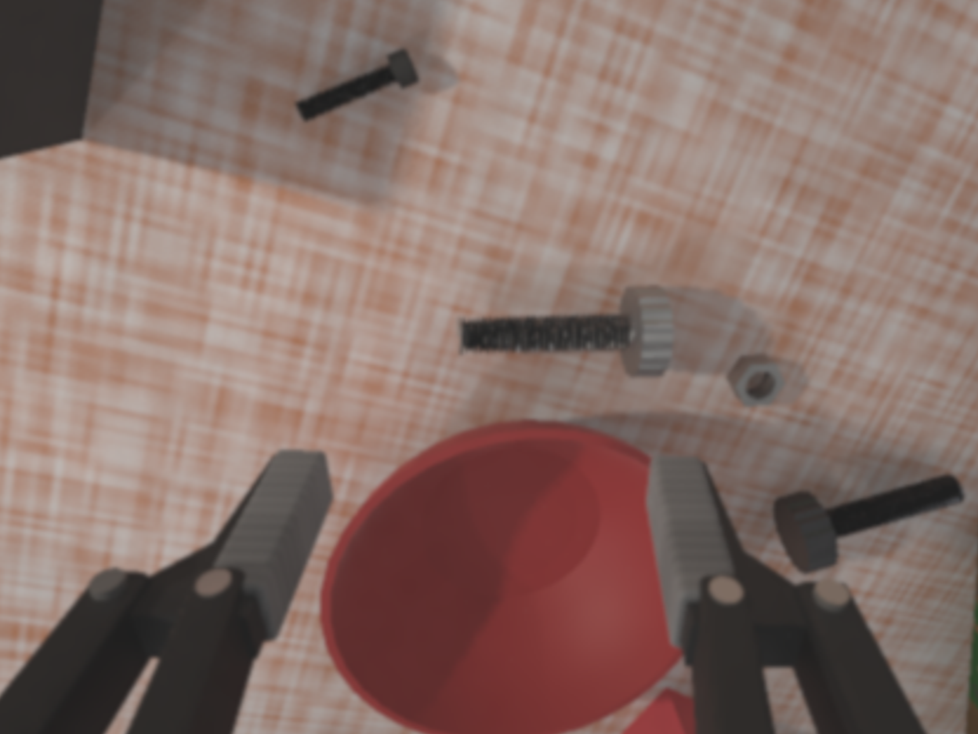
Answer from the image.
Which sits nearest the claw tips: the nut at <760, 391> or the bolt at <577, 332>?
bolt
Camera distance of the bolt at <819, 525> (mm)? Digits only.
244
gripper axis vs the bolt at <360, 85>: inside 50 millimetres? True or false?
false
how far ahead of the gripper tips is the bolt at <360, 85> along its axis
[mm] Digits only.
92
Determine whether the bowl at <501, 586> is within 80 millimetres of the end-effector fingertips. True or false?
false
